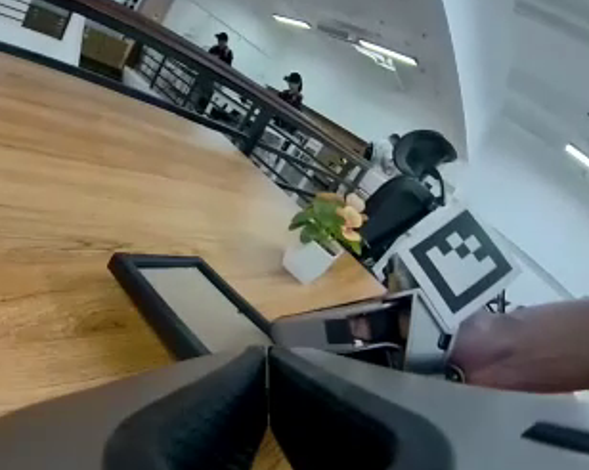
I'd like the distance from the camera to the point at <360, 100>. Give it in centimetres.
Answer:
504
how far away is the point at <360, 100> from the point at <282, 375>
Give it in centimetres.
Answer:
571
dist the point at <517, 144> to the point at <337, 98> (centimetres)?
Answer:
329
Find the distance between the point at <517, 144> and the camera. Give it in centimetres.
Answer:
406
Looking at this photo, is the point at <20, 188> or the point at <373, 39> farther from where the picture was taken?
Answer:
point at <373, 39>
